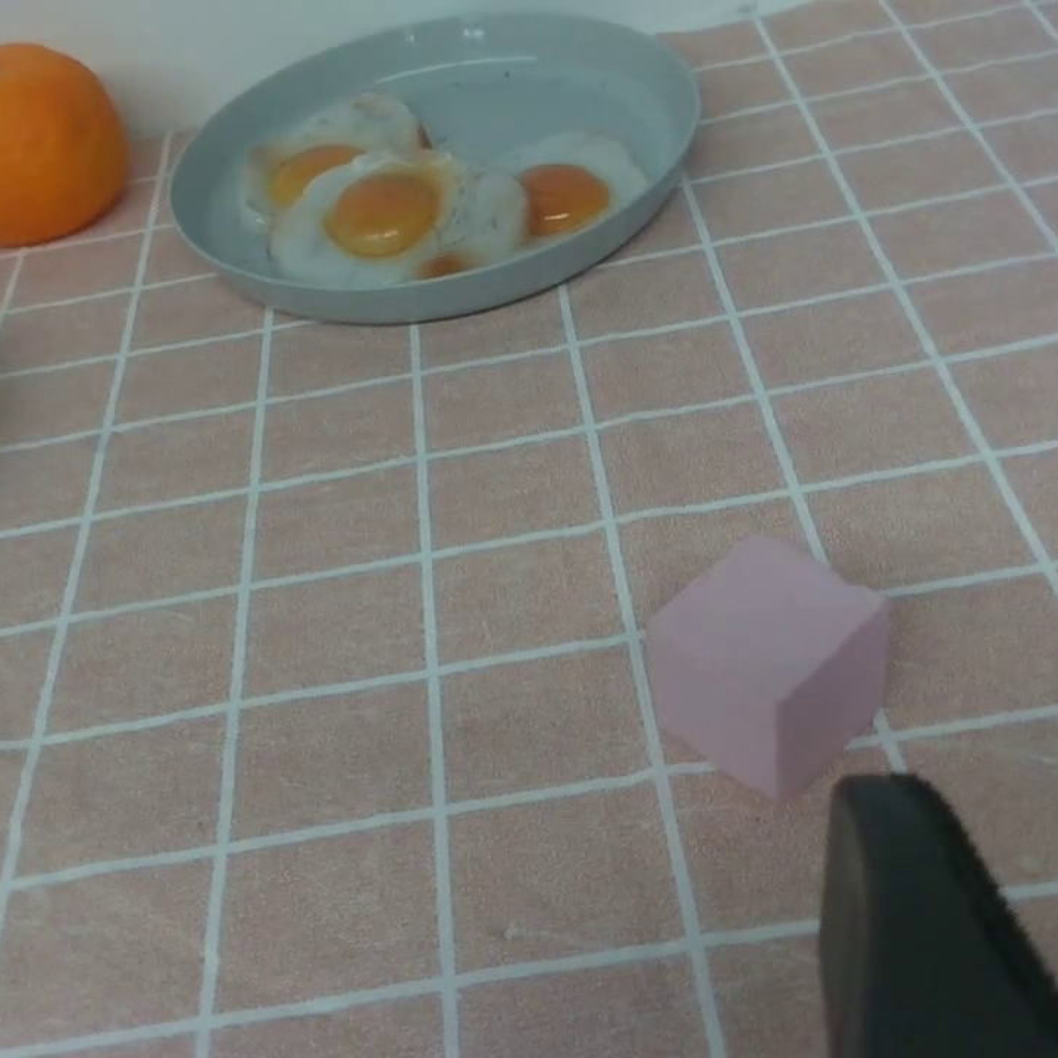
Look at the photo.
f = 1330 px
The real-world width of the lilac cube is close to 0.051 m.
From the lens, the lilac cube is about 0.259 m away.
